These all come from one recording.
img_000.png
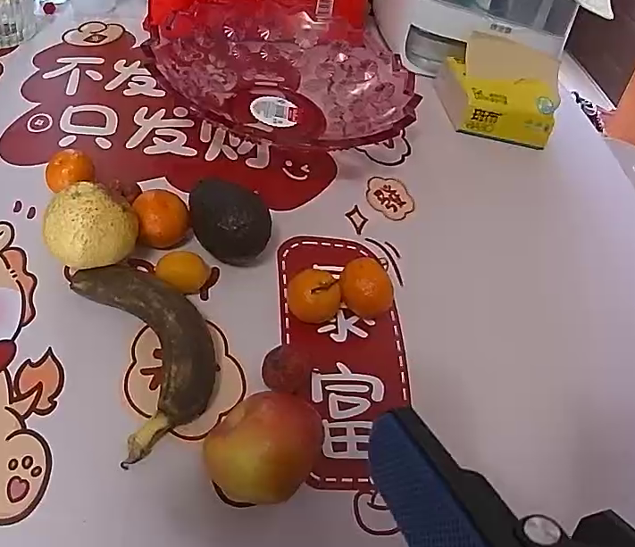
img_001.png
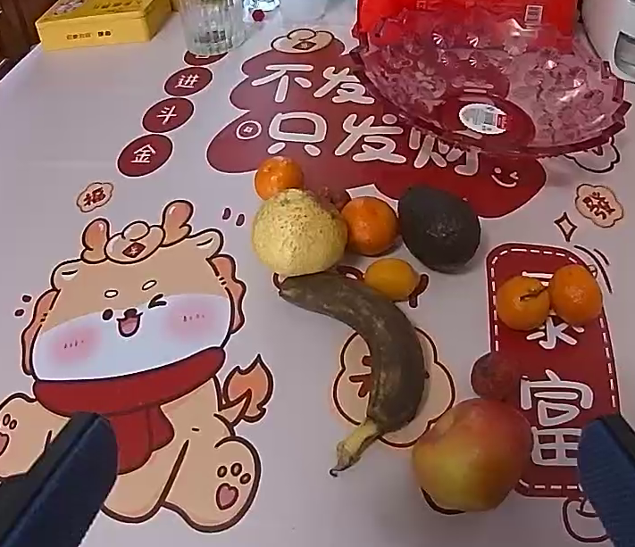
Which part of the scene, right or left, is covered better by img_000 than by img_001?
Right.
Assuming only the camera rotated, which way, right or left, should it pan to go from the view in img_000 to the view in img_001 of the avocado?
Left.
